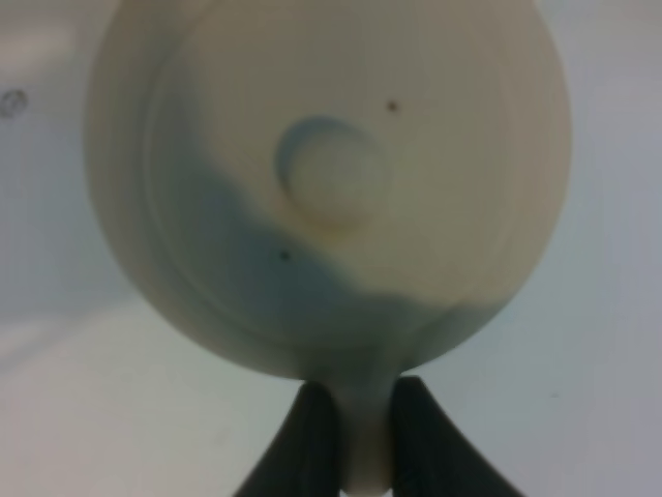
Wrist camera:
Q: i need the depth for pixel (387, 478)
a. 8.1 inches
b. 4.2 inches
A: b
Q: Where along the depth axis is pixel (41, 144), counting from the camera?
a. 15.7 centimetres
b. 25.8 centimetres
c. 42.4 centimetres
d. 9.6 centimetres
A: a
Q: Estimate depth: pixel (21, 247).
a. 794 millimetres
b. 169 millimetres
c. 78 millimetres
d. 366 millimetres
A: b
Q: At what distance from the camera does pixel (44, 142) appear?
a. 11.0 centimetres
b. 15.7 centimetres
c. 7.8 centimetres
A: b
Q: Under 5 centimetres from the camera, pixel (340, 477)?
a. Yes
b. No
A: b
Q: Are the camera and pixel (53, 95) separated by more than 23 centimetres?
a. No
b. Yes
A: a
